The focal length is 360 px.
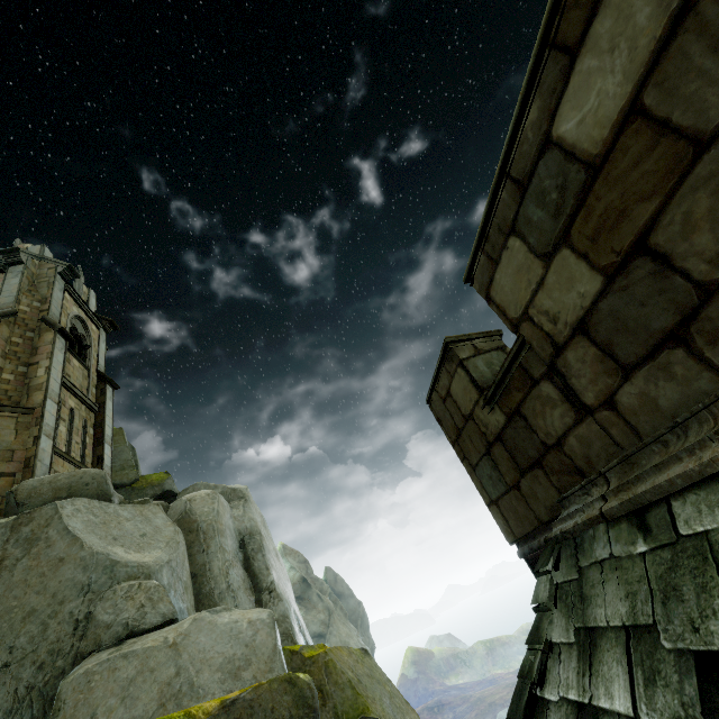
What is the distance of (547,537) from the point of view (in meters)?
2.84

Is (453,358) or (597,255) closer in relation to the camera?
(597,255)

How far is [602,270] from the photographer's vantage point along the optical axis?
2.02 metres

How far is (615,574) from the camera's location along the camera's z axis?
79.7 inches

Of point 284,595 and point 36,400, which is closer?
point 36,400

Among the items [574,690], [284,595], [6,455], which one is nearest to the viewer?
[574,690]

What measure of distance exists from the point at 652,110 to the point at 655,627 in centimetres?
234

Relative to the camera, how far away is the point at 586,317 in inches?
86.1

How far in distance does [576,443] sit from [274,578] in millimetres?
16640

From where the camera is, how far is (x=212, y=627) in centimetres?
811

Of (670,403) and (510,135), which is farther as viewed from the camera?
(510,135)

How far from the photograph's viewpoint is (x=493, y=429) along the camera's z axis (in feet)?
11.6

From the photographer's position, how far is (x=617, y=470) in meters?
2.25

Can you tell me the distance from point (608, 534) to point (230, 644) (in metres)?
8.80

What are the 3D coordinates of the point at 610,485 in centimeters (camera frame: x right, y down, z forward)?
(161, 81, 230)

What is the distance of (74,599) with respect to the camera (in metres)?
8.32

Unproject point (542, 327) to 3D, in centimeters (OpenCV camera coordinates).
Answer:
(130, -23, 255)

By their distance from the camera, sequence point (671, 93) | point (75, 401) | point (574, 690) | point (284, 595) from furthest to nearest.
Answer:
point (75, 401) → point (284, 595) → point (574, 690) → point (671, 93)

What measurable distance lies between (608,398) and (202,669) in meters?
9.13

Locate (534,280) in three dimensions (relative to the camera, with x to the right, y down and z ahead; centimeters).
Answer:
(122, -55, 250)

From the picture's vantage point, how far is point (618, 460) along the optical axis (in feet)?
7.26

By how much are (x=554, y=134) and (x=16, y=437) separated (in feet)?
57.7

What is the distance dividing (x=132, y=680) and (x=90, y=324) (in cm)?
1962
